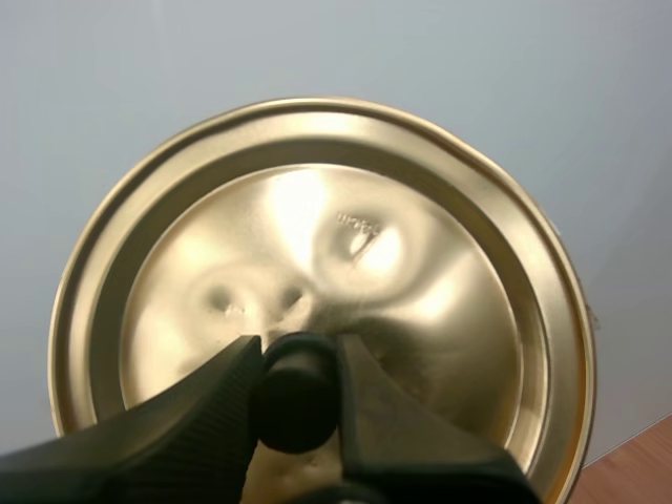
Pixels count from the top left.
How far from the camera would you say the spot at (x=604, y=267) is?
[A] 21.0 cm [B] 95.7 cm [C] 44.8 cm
[C]
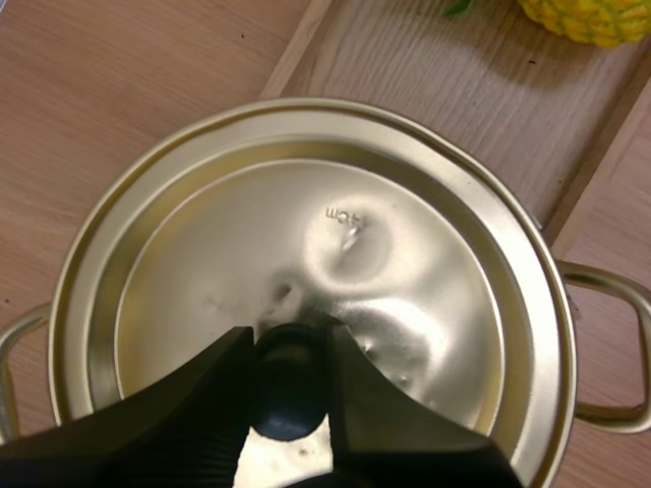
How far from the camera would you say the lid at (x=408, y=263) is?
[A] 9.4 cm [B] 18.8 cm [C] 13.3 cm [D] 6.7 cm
[C]
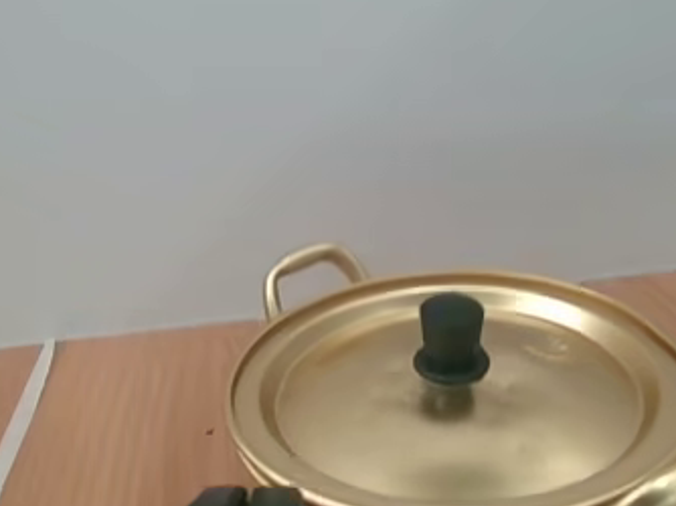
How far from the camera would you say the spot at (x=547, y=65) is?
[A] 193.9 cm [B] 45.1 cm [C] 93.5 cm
[B]
